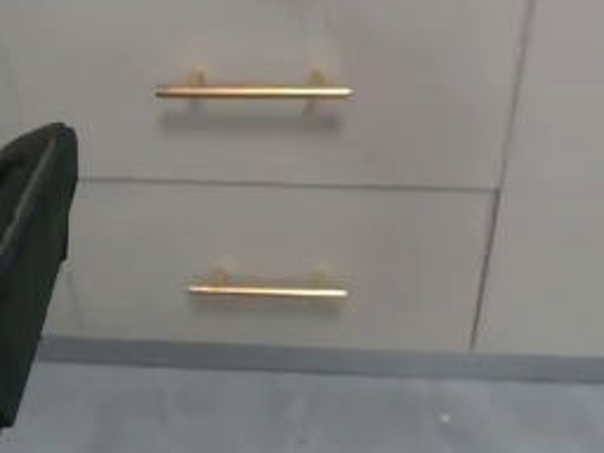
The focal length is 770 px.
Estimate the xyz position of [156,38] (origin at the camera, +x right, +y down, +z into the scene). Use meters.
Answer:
(-0.108, -0.141, 0.573)

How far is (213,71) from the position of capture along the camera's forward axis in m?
0.59

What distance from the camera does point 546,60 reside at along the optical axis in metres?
0.56

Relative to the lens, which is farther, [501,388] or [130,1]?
[501,388]

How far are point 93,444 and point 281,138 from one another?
41.2cm

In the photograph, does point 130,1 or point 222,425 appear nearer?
point 130,1

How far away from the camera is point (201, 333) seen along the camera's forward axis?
0.79 metres

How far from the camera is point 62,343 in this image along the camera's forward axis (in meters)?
0.88

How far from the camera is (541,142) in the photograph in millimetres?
613

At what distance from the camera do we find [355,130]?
0.62m

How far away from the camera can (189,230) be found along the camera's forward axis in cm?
69.7

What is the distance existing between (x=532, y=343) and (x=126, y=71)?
1.538 ft

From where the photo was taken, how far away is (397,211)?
0.67 metres

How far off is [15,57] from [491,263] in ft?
1.44

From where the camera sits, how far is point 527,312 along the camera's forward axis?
2.437 ft

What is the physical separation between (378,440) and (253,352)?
161 millimetres

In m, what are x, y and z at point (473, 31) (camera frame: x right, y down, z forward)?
(0.125, -0.142, 0.553)

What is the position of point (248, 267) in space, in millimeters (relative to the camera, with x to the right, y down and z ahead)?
(-48, 37, 723)

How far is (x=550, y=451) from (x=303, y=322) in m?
0.28

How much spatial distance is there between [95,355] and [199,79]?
41.5 centimetres

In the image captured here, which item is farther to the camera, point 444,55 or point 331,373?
point 331,373
